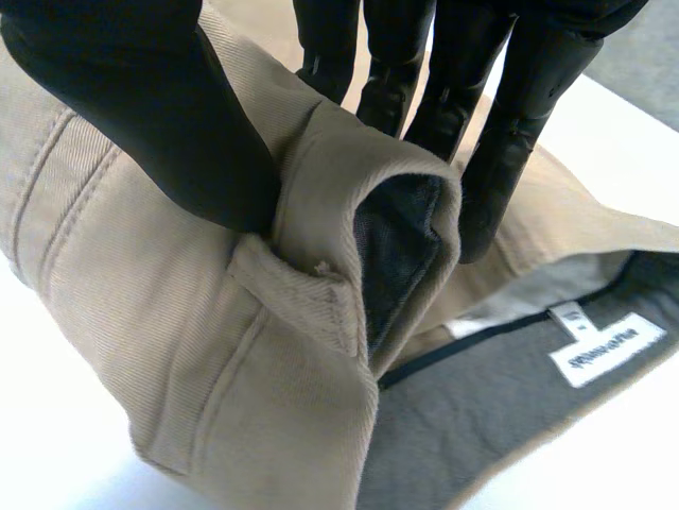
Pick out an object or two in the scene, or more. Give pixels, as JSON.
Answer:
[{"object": "waistband", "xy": [318, 287]}, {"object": "white label", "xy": [604, 350]}]

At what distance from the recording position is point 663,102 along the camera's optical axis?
58.4cm

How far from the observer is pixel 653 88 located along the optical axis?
0.588 m

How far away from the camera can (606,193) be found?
0.343 metres

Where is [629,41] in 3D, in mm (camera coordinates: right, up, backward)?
(420, 300, -592)

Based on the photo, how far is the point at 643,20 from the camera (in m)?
0.575

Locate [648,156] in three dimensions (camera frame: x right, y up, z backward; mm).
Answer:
(340, 103, -450)

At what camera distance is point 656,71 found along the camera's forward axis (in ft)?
1.904

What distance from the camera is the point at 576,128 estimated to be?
1.433 feet

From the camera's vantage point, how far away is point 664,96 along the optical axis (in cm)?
58.1

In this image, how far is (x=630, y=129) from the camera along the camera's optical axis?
1.650ft
